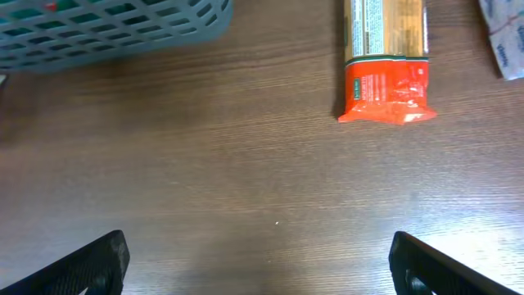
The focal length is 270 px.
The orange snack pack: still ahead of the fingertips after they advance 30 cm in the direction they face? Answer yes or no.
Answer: no
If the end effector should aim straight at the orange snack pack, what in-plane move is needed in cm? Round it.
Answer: 13 right and 5 up
